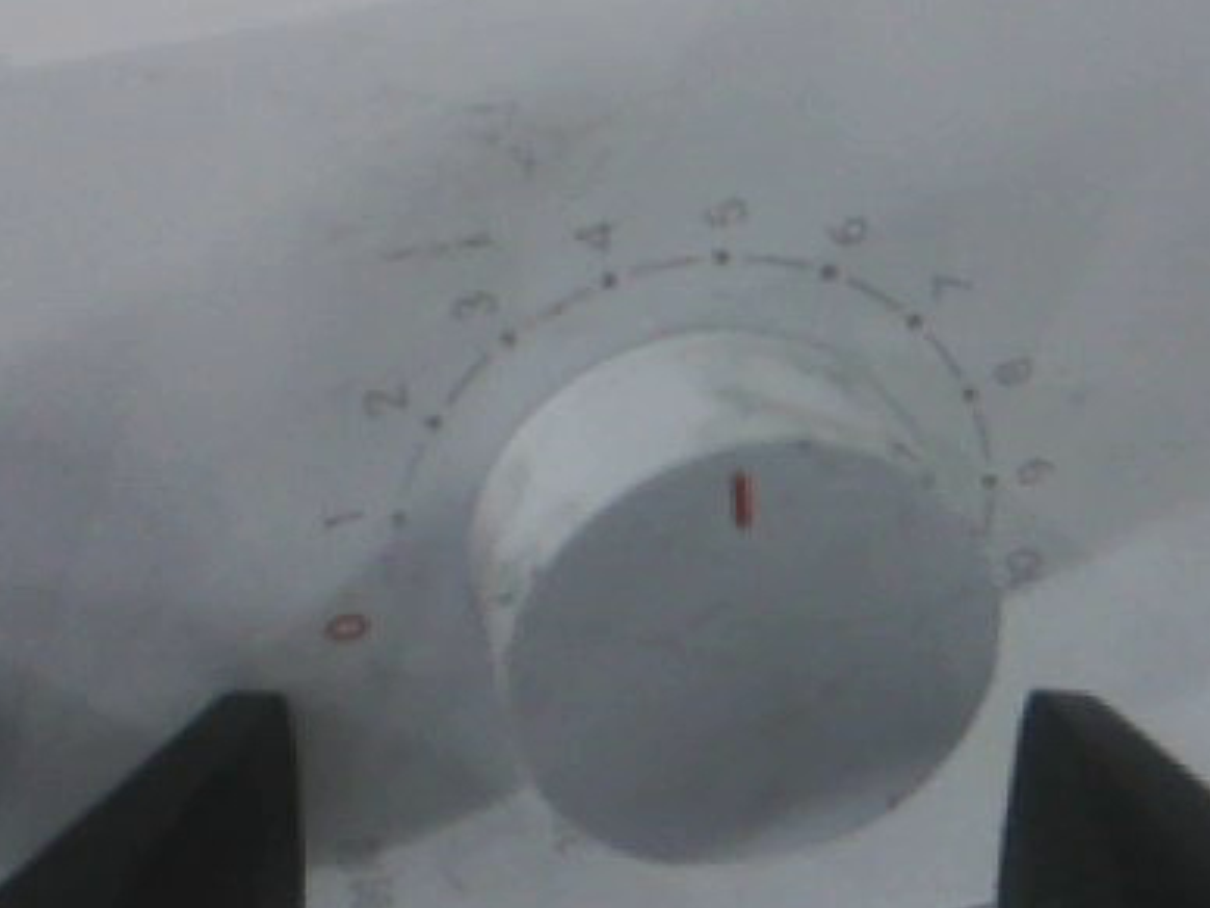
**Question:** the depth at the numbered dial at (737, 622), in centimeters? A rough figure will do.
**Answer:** 11 cm

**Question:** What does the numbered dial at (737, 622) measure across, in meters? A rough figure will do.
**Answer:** 0.04 m

